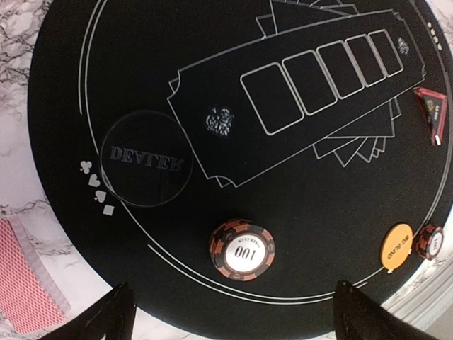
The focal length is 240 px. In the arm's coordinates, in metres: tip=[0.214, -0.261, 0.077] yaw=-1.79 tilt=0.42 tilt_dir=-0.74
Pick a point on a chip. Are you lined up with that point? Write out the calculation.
Chip: at (241, 246)
Spot straight below the gripper: (215, 255)
Offset right in the picture ≈ 0.016 m
Offset up in the picture ≈ 0.006 m
Picture right, in the arm's axes = (cos(yaw), sin(yaw)) = (cos(-1.79), sin(-1.79)) = (-0.217, -0.976)
Picture up, in the arm's axes = (-sin(yaw), cos(yaw)) = (0.976, -0.217)
Move = offset right * picture right + offset up * picture up = 0.016 * (-0.217, -0.976) + 0.006 * (0.976, -0.217) = (0.002, -0.017) m
New position = tip + move = (0.214, -0.261) + (0.002, -0.017) = (0.216, -0.278) m
Distance to move = sqrt(0.002^2 + (-0.017)^2) = 0.017 m
Lined up (within 0.02 m)? 0.017 < 0.02, so yes
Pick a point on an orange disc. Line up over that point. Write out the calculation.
Orange disc: at (397, 246)
Spot straight below the gripper: (215, 255)
Offset right in the picture ≈ 0.182 m
Offset up in the picture ≈ -0.029 m (measured in the arm's xy plane; from this camera angle, the point appears above the landing spot)
Picture right, in the arm's axes = (cos(yaw), sin(yaw)) = (cos(-1.79), sin(-1.79)) = (-0.217, -0.976)
Picture up, in the arm's axes = (-sin(yaw), cos(yaw)) = (0.976, -0.217)
Move = offset right * picture right + offset up * picture up = 0.182 * (-0.217, -0.976) + (-0.029) * (0.976, -0.217) = (-0.068, -0.171) m
New position = tip + move = (0.214, -0.261) + (-0.068, -0.171) = (0.146, -0.432) m
Distance to move = sqrt((-0.068)^2 + (-0.171)^2) = 0.184 m
Lined up before moving (within 0.02 m)? 0.184 >= 0.02, so no
